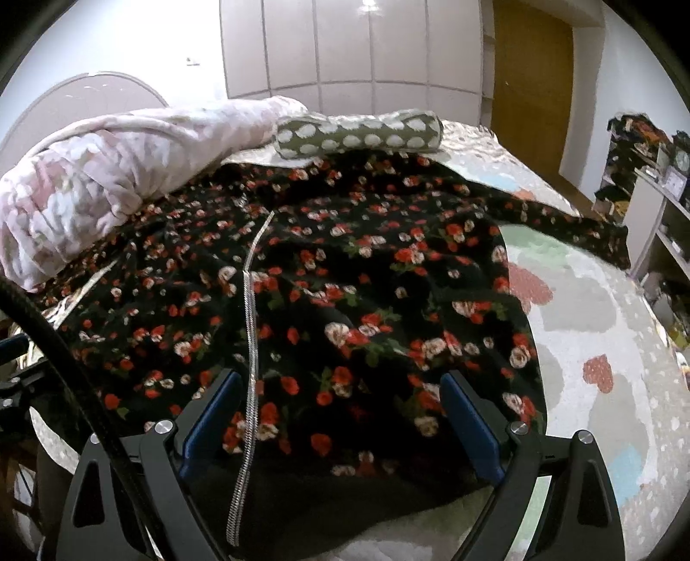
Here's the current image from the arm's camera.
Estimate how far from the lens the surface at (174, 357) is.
0.178 metres

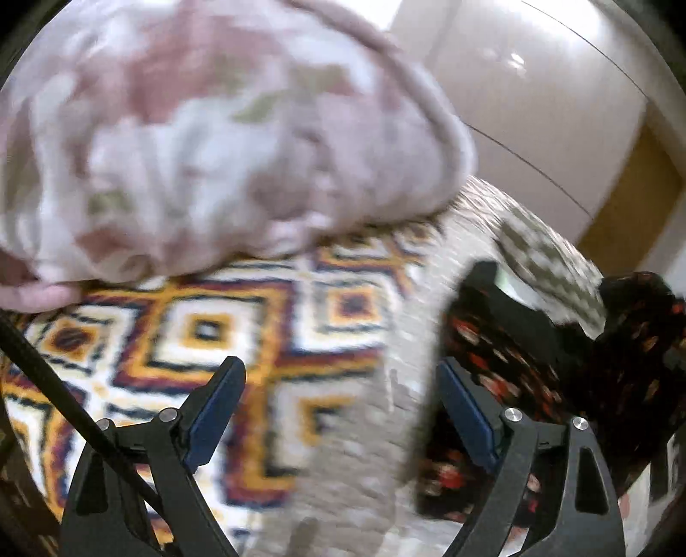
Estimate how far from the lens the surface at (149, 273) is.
0.226 metres

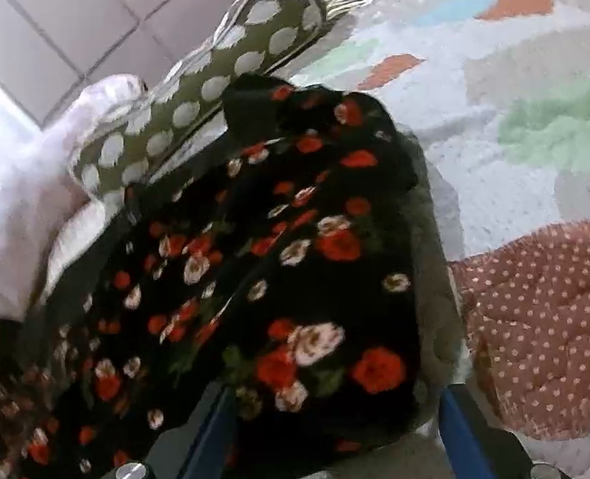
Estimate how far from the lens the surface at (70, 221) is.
0.690 metres

